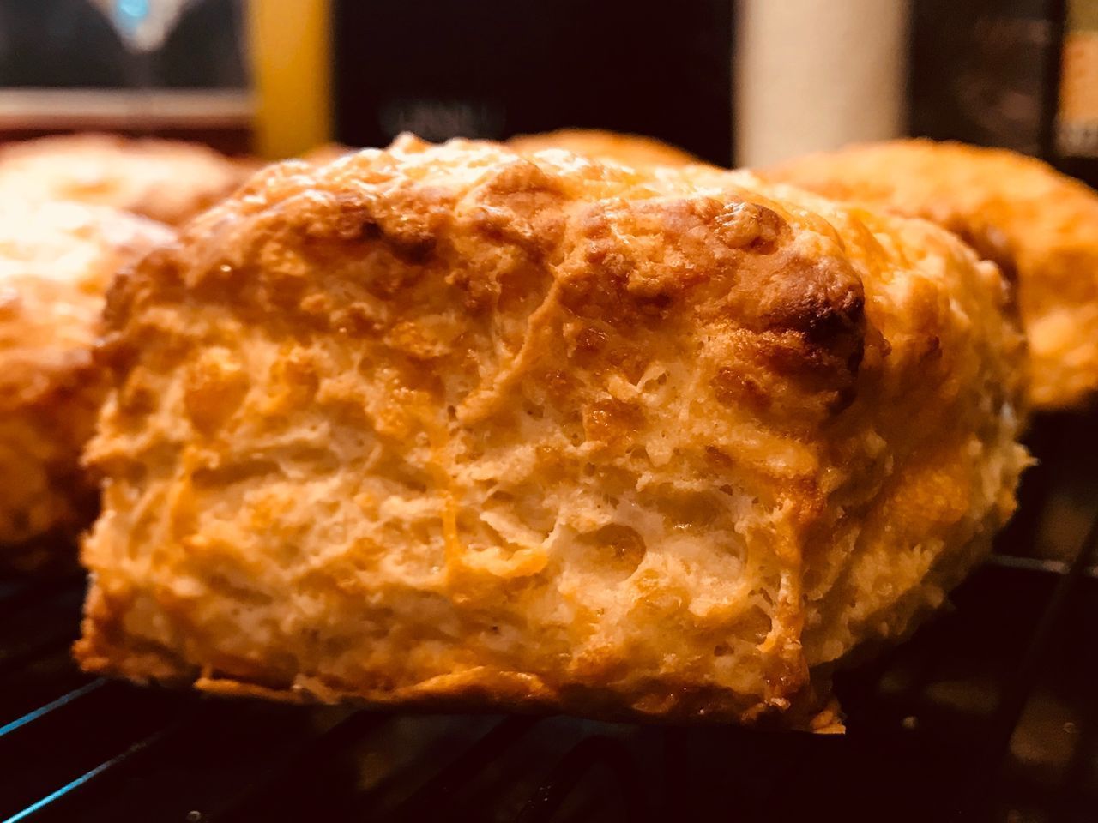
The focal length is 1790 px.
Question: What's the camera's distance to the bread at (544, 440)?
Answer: 14.3 cm

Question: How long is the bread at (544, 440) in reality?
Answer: 7.5 cm

